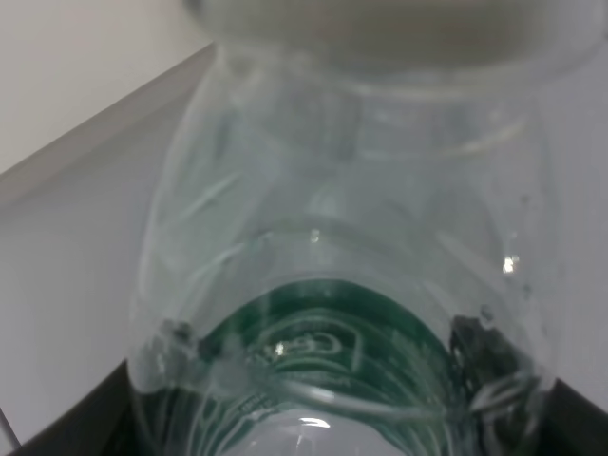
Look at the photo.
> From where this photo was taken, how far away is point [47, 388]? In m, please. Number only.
0.294
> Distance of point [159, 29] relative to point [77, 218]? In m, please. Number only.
0.106
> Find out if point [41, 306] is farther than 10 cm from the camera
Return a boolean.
True
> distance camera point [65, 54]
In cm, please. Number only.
23.0
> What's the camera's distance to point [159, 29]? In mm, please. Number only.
253
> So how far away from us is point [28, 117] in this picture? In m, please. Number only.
0.232
